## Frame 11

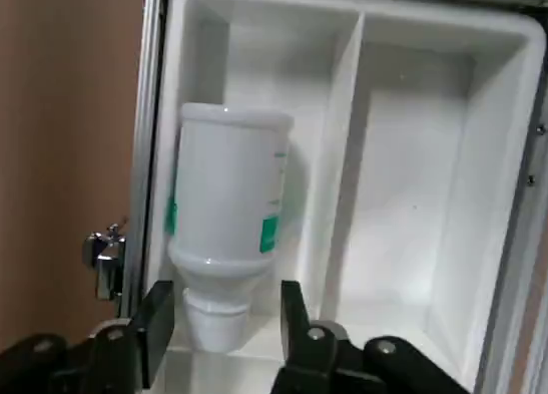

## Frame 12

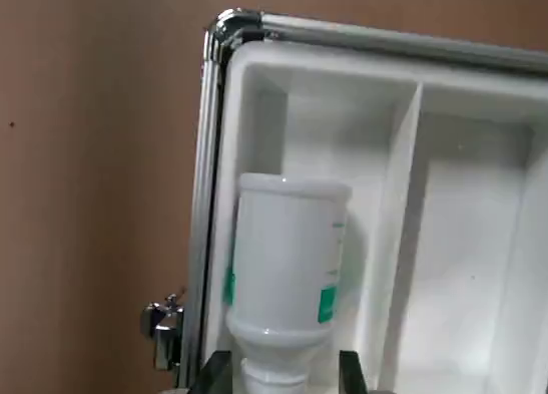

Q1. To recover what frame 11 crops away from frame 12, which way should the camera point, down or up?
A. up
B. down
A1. A

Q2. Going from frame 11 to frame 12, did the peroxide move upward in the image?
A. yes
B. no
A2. B

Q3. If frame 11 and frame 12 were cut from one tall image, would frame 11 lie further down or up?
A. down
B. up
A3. A

